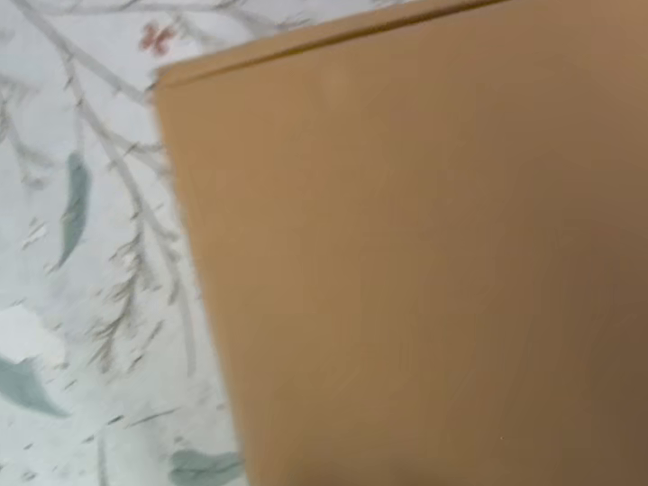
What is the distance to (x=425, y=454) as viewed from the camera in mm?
131

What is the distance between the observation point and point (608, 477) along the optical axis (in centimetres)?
13.7

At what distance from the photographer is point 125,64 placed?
20.0 centimetres

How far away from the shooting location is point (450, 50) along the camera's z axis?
0.16 m

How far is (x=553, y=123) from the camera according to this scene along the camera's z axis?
0.520ft

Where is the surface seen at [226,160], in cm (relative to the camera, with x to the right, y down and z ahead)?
(-2.4, -1.9, 14.4)

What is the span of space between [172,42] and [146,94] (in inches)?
0.80

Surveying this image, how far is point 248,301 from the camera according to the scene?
13.6 cm

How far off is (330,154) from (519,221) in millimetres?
49

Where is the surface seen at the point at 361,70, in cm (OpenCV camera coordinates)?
(0.9, -4.1, 15.5)

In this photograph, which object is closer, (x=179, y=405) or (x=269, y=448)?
(x=269, y=448)

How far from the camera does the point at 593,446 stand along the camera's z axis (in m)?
0.14

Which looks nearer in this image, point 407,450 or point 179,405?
point 407,450

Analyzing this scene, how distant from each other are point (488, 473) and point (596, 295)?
1.89 inches

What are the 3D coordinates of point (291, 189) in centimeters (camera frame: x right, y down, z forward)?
(-0.8, -1.2, 14.4)

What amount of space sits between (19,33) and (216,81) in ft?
0.31

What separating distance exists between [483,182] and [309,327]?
55 mm

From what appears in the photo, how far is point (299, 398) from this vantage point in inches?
5.16

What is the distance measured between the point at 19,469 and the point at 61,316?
0.04 metres

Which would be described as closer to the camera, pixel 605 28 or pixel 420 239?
pixel 420 239

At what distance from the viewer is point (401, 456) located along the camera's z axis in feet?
0.43
